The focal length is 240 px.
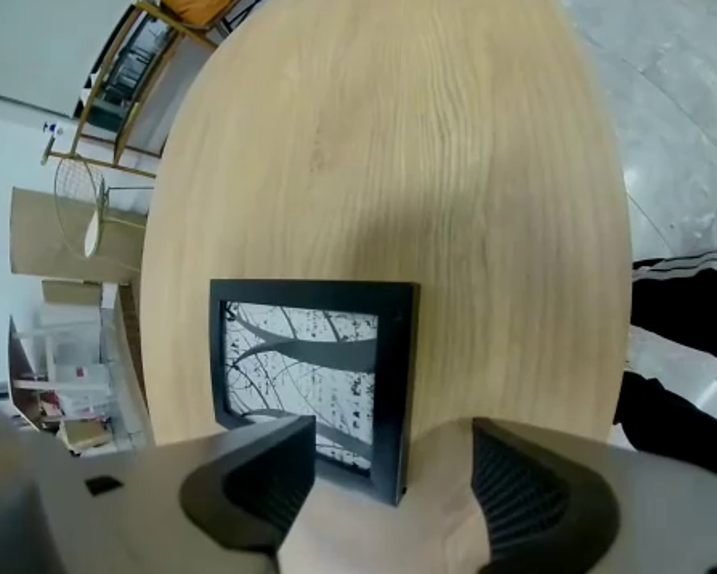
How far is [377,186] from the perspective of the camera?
111mm

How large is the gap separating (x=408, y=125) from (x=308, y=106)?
82mm

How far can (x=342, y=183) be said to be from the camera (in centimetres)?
12.3

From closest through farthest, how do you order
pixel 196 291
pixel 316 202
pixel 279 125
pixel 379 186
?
pixel 379 186, pixel 316 202, pixel 279 125, pixel 196 291

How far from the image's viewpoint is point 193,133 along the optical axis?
0.25 metres

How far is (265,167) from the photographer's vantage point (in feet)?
0.52

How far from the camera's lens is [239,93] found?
0.20m

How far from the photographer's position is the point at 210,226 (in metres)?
0.19

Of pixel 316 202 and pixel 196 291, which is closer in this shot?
pixel 316 202

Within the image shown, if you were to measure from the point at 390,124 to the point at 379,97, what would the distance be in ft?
0.08

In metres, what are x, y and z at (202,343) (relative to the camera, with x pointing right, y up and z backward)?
(-0.134, -0.047, -0.190)

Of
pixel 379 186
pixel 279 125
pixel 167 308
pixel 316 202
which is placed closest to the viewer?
pixel 379 186

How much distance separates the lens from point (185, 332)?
0.690ft

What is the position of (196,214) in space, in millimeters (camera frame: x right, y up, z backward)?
(-156, 70, -211)

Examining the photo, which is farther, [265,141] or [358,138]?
[265,141]

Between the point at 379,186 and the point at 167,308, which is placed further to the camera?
the point at 167,308

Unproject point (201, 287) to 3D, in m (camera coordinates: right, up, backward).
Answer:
(-0.136, 0.000, -0.195)

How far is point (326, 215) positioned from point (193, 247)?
6.30 inches

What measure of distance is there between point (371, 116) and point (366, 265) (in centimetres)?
8.3

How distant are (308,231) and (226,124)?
17.8 centimetres

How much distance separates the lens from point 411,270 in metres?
0.10

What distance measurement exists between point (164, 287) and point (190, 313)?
8.3 centimetres

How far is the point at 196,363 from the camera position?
196 mm
